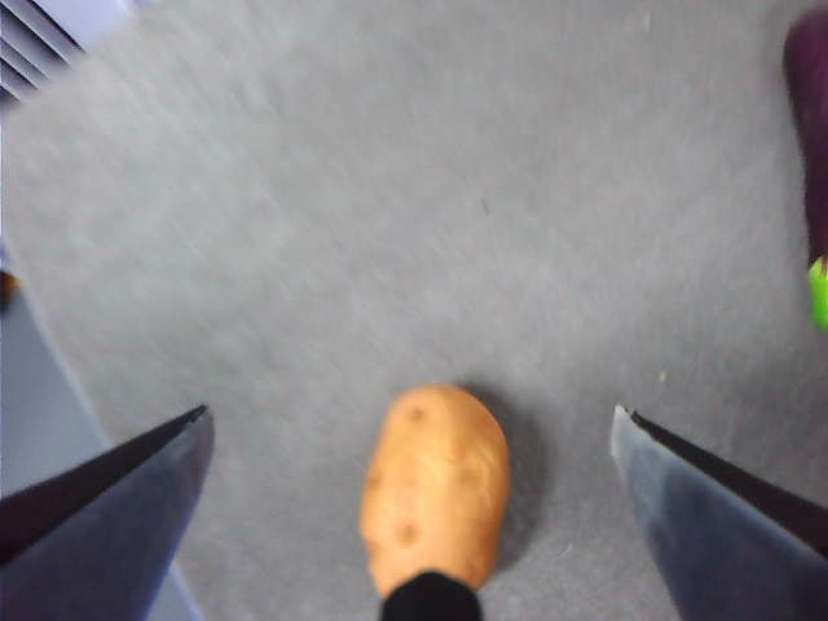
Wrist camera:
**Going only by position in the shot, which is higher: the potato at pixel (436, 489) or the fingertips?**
the fingertips

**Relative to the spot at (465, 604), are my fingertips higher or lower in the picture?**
higher

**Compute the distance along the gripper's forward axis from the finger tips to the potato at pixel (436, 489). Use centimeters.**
6.8cm

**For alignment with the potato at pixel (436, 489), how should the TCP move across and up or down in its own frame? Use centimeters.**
0.5cm to the right, 7.3cm down

